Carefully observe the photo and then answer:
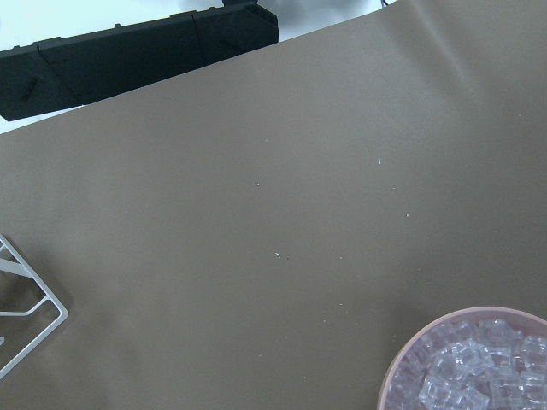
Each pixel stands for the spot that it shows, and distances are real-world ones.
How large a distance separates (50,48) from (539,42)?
2.035ft

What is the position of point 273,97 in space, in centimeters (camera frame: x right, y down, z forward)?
(0.0, -13.7, 49.8)

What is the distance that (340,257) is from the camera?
43.8 centimetres

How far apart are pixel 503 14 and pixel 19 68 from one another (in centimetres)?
63.2

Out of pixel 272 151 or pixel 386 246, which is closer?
pixel 386 246

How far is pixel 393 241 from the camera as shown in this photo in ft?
1.456

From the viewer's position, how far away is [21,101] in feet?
1.730

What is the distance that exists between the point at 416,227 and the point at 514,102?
0.709 ft

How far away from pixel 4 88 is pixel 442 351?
0.582 metres

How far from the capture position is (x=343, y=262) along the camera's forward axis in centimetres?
43.6

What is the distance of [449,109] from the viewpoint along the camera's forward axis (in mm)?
495

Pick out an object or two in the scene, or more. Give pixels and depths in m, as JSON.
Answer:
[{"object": "round pink bowl", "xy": [395, 363], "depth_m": 0.316}]

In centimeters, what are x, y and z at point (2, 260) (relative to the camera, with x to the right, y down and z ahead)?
(-26.1, 5.2, 38.1)

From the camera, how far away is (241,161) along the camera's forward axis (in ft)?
1.547

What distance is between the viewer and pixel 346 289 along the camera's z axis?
42.7 cm

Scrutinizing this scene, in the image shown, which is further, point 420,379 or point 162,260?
point 162,260

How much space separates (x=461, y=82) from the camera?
507 millimetres

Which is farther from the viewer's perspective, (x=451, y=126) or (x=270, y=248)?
(x=451, y=126)
